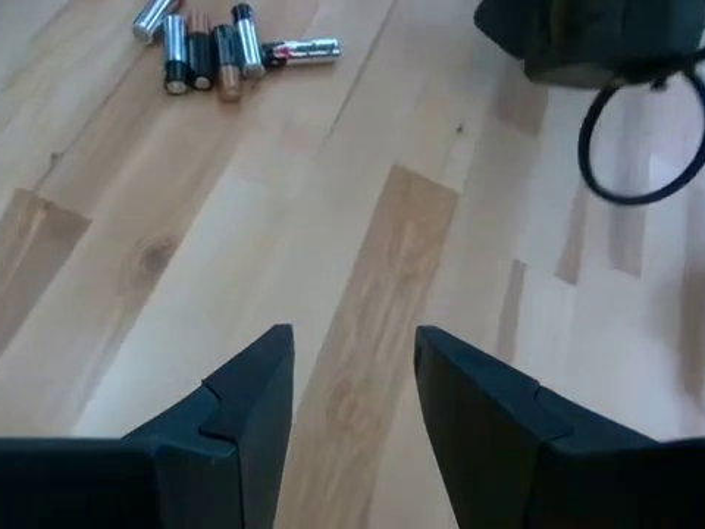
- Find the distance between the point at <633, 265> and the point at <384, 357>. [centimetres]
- 18.9 cm
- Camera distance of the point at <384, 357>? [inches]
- 9.8 in
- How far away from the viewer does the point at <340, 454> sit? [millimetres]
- 224 mm
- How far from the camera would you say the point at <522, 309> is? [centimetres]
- 28.5 cm
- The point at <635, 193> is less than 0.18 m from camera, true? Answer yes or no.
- no
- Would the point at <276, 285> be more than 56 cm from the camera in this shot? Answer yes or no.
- no
